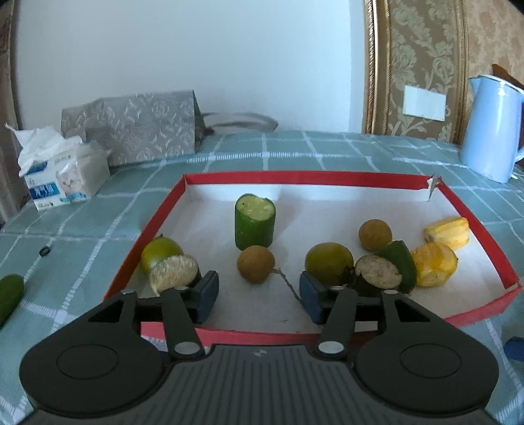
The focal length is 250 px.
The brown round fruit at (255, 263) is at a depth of 16.8 centimetres.
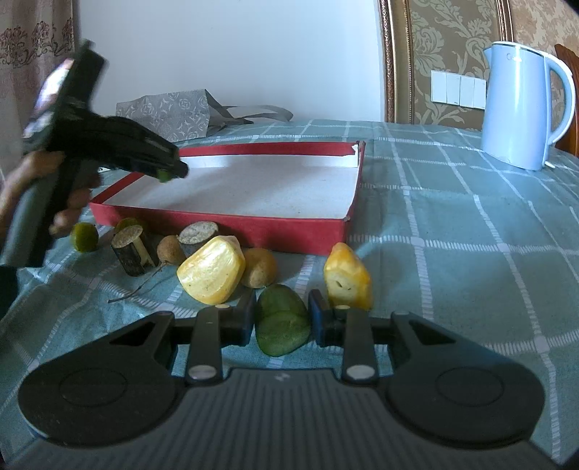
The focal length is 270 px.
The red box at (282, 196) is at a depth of 30.0 centimetres.
